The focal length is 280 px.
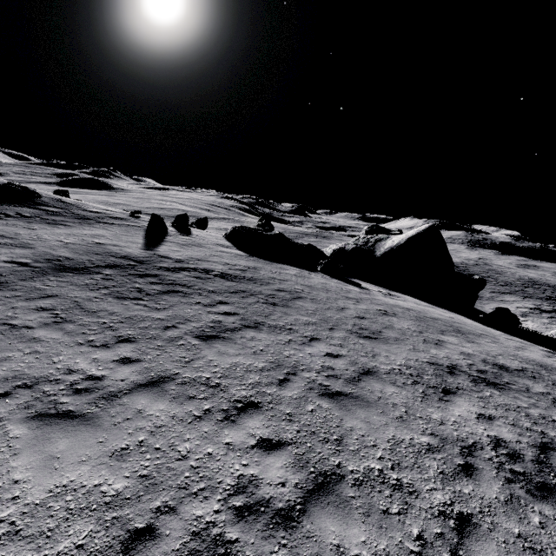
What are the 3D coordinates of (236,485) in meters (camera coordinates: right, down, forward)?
(-0.66, 3.30, 4.43)

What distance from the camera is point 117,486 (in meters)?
4.12

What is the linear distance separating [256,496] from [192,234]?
22.9m

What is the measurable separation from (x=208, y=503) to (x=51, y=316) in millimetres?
7491

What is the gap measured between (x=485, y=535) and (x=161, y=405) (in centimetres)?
597

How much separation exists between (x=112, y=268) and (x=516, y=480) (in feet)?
50.0

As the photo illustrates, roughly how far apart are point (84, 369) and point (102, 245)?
12232 mm

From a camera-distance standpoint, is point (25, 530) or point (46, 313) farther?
point (46, 313)

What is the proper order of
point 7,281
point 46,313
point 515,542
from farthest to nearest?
point 7,281, point 46,313, point 515,542

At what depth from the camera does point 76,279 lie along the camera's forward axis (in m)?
11.3

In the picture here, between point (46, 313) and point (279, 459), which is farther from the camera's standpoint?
point (46, 313)

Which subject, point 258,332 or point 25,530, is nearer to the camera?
point 25,530

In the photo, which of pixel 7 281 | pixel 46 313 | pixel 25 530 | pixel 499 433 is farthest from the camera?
pixel 7 281

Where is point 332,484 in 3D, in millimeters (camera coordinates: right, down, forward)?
(918, 3488, 4699)

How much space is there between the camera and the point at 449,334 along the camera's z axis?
42.0 feet

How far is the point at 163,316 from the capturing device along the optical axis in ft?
31.1

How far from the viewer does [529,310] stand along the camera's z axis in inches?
1713

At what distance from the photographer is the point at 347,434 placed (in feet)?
19.0

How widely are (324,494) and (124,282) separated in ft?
35.3

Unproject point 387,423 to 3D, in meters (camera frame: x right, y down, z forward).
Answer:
(2.47, 3.29, 6.29)

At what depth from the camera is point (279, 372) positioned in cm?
751

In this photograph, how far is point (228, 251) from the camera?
67.8 feet

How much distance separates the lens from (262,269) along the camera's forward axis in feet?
57.6
